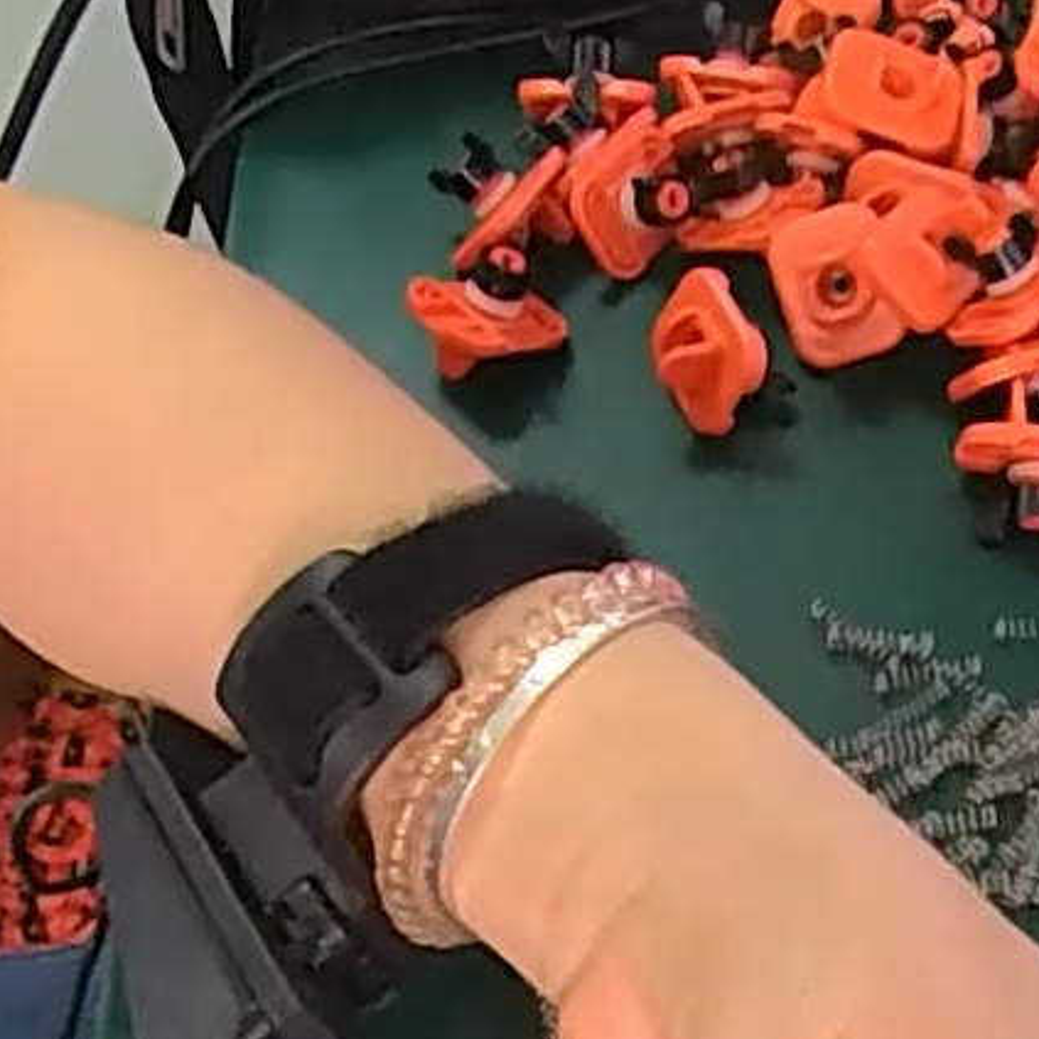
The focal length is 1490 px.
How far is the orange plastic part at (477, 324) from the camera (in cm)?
34.3
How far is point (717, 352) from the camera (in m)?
0.327
